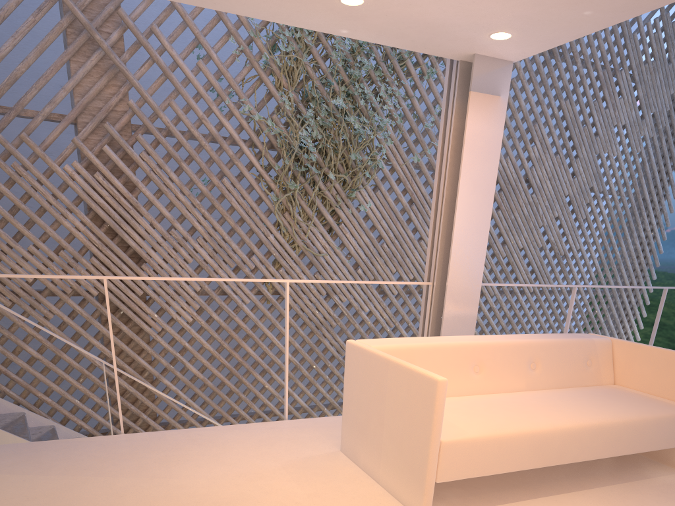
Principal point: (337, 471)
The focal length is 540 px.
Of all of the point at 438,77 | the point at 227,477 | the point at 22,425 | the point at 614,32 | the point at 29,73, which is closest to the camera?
the point at 227,477

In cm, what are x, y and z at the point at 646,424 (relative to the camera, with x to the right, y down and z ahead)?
(86, -13, 151)

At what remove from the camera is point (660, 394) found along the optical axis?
1729mm

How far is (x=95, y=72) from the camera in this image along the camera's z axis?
8.31 ft

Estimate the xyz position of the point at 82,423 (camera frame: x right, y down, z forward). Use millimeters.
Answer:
(-1402, -259, 2984)

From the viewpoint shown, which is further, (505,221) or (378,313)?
(505,221)

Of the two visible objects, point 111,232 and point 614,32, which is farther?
point 614,32

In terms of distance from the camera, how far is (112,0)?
2.45 meters

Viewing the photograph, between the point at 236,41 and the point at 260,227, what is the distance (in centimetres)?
85

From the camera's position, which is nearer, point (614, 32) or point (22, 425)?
point (22, 425)

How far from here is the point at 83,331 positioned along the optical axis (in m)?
2.82

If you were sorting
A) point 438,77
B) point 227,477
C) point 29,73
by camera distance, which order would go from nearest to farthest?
point 227,477 → point 438,77 → point 29,73

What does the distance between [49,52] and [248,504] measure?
3.91 m

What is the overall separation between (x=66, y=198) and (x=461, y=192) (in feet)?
6.24

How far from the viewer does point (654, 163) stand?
446cm

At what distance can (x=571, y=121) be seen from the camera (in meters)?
3.90

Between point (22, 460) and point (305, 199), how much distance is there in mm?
2371

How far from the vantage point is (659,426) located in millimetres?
1538

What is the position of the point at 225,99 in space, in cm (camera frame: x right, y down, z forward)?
(-57, -189, 276)

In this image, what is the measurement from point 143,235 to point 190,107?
67 centimetres

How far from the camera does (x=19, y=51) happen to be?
3.46 metres

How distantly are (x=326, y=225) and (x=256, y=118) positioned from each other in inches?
28.0

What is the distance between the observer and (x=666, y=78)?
419cm
